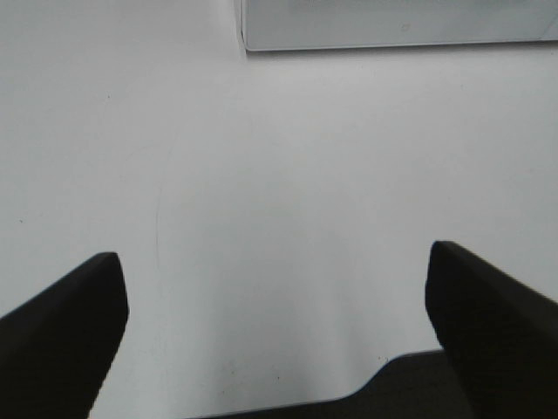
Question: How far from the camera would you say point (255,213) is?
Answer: Its depth is about 38.3 centimetres.

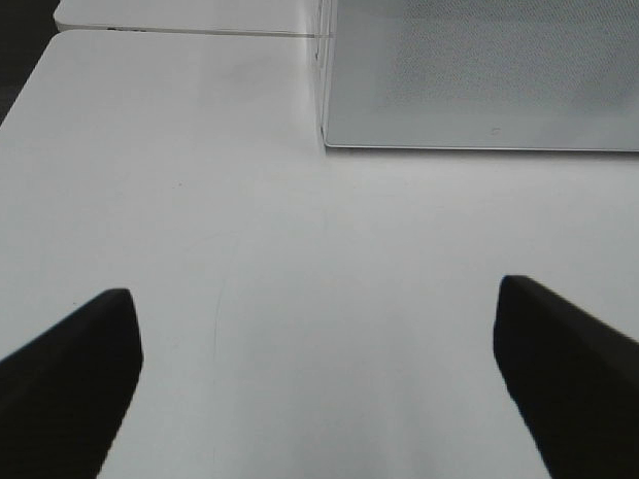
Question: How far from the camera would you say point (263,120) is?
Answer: Its depth is about 56.9 centimetres.

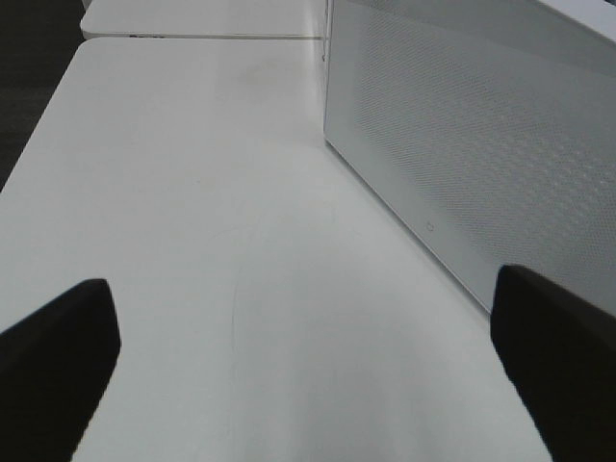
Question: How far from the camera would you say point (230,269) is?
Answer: Its depth is about 43.3 centimetres.

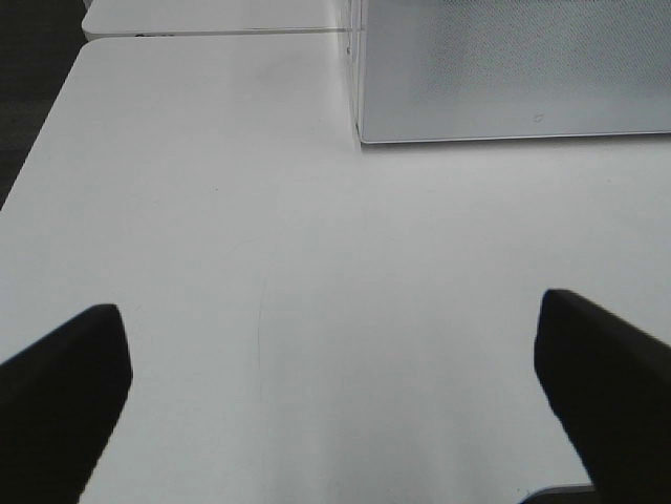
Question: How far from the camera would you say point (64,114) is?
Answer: Its depth is about 56.6 centimetres.

